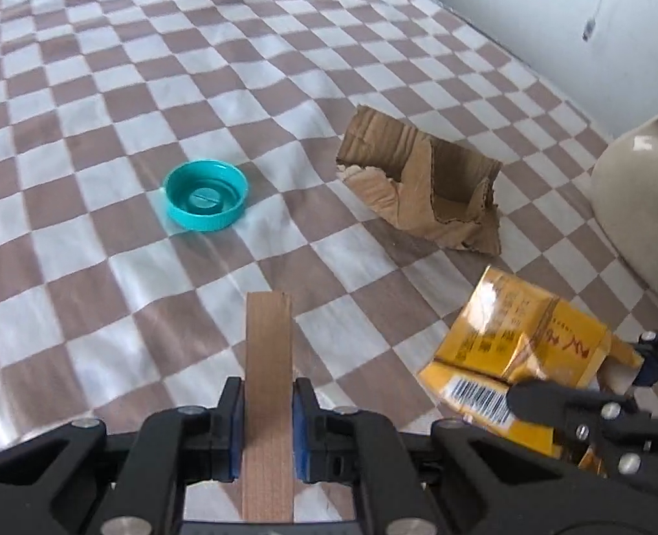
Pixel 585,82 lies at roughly 95.6 cm from the camera.
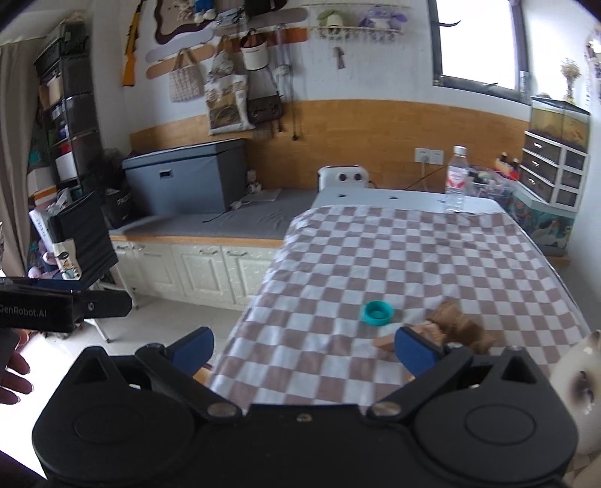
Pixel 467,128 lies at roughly 124.8 cm from the camera.
